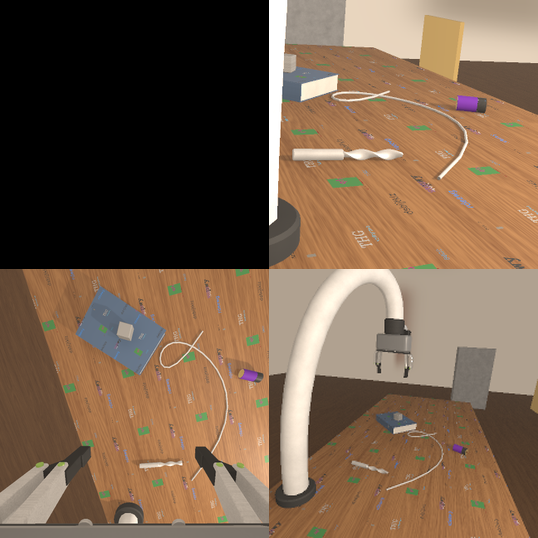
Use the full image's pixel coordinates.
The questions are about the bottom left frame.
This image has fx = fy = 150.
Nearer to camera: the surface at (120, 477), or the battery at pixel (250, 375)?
The battery at pixel (250, 375) is closest.

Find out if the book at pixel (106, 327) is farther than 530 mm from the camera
No.

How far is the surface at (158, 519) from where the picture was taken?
Estimated at 456 mm.

